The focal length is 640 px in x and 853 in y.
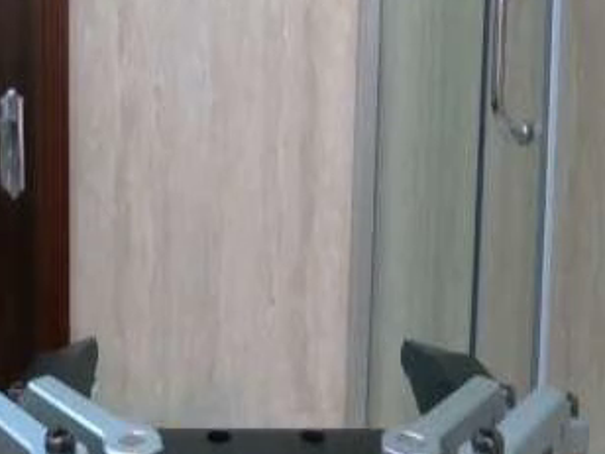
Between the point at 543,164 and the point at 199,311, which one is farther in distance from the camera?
the point at 199,311

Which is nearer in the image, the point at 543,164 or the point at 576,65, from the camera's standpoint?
the point at 543,164

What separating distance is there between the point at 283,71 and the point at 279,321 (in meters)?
0.348

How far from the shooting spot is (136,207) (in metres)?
1.111

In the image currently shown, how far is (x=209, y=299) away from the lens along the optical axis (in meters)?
1.166

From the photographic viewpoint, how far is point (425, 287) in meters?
0.995

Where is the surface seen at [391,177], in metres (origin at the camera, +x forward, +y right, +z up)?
(1.160, 0.156, 0.069)

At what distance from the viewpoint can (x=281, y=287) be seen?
1.198 m

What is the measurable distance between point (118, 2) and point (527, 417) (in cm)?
102.9

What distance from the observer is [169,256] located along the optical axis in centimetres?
113.8

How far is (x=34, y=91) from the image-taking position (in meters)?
1.027

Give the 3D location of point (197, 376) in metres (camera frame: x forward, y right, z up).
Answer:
(1.178, -0.196, -0.204)

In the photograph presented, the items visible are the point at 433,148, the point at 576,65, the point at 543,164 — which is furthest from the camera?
the point at 576,65

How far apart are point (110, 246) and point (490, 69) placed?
26.49 inches

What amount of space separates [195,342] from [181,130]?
0.965 feet

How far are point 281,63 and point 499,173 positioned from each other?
47.4cm

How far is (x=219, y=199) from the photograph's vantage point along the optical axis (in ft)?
3.765

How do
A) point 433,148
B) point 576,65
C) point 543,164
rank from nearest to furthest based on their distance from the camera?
1. point 543,164
2. point 433,148
3. point 576,65

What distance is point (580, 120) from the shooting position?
1315mm

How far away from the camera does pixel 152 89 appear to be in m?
1.092

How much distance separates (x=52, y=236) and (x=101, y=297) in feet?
0.406

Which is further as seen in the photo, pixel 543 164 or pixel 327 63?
pixel 327 63

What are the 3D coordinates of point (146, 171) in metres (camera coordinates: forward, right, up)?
(1.108, -0.279, 0.075)
